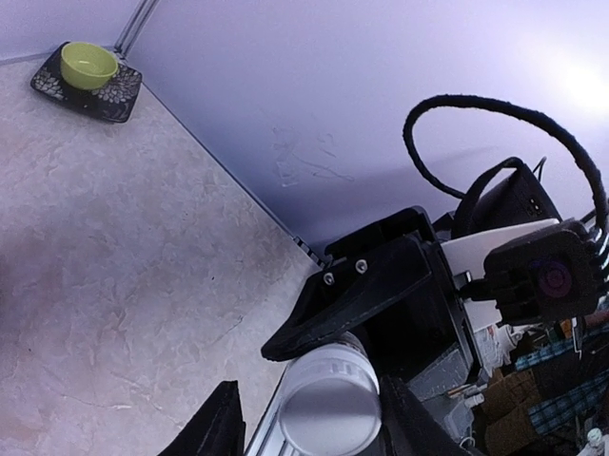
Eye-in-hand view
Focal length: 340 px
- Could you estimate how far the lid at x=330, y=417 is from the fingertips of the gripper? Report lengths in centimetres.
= 1.3
